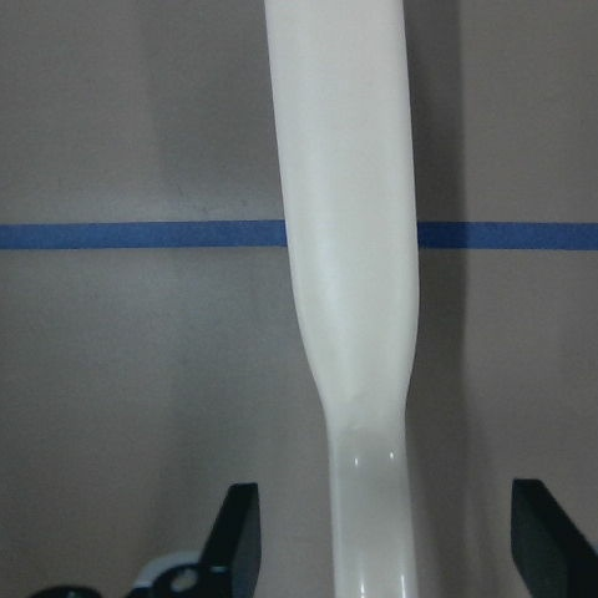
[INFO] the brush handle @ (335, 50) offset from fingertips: left by 1.3 centimetres, up by 12.6 centimetres and forward by 1.6 centimetres
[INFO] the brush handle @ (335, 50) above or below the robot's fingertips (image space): above
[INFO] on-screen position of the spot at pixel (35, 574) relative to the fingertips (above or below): below
